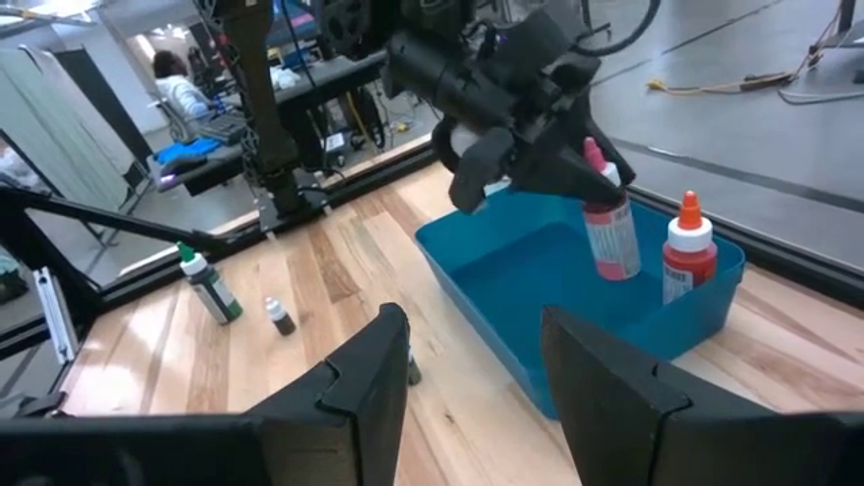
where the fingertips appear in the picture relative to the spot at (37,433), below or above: Above.
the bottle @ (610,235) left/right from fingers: Right: 0.127 metres.
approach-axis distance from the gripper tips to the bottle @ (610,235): 0.227 metres.
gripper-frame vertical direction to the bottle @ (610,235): Down.
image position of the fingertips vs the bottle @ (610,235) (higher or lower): Lower.
